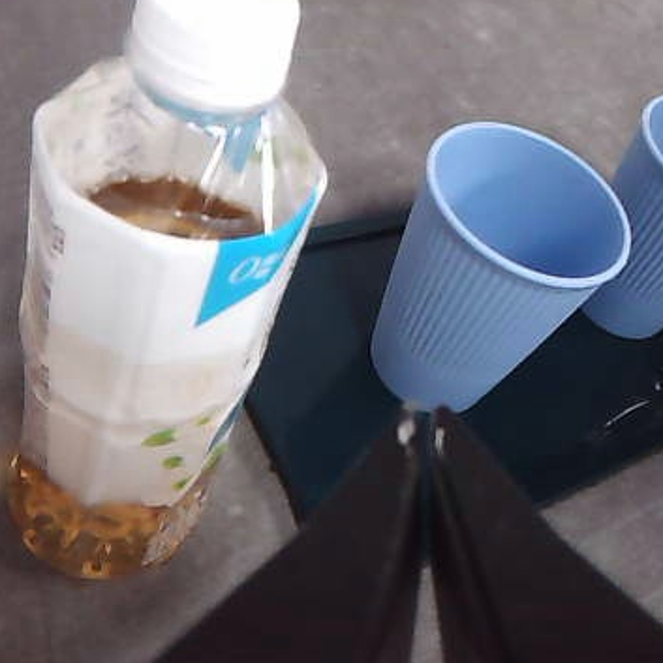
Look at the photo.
(1) What up/down adjustment of the end effector, in its own frame, centers it on the jasmine bottle? Report lengths in centimeters. Number only. Count down as positive.
Solution: -0.3
(2) How much reach is still needed along the approach axis to get level with the jasmine bottle? Report lengths in centimeters. Number only.
Solution: 5.5
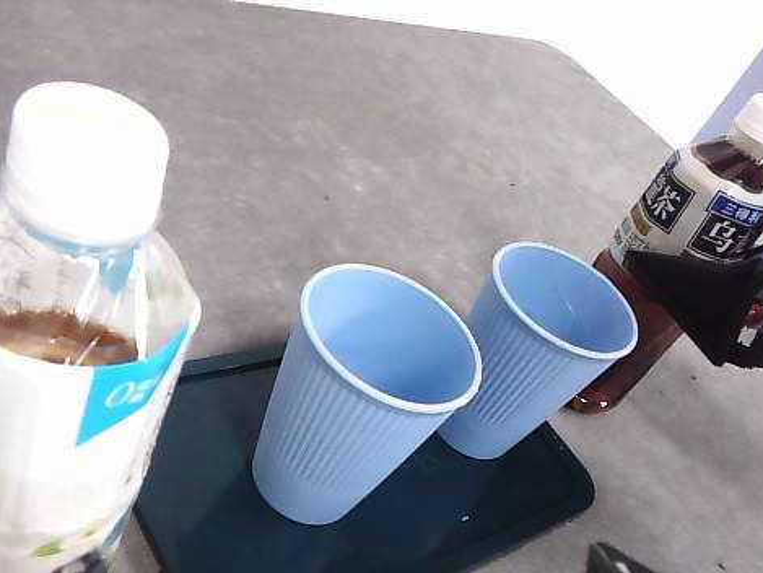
(3) What up/down adjustment of the end effector, in its own frame, centers it on the dark bottle at pixel (701, 205)? Report lengths in centimeters. Number only. Count down as positive.
Solution: -2.6
(4) How much reach is still needed along the approach axis to get level with the dark bottle at pixel (701, 205)? Report lengths in centimeters. Number only.
Solution: 29.3
